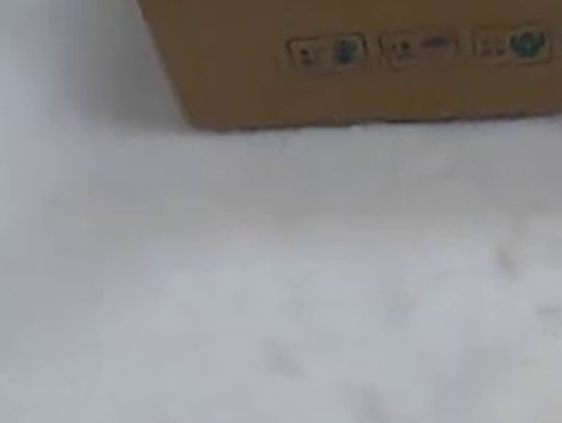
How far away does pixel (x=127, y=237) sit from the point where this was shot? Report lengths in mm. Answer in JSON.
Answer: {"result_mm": 285}
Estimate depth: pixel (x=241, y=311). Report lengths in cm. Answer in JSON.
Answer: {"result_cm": 26.1}
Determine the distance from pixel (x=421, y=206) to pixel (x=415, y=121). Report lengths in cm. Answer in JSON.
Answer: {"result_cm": 3.4}
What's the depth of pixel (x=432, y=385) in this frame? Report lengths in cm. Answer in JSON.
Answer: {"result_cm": 23.6}
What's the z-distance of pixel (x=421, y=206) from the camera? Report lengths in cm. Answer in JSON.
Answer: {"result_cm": 26.8}
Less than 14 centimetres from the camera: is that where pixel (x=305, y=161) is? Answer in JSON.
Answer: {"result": false}
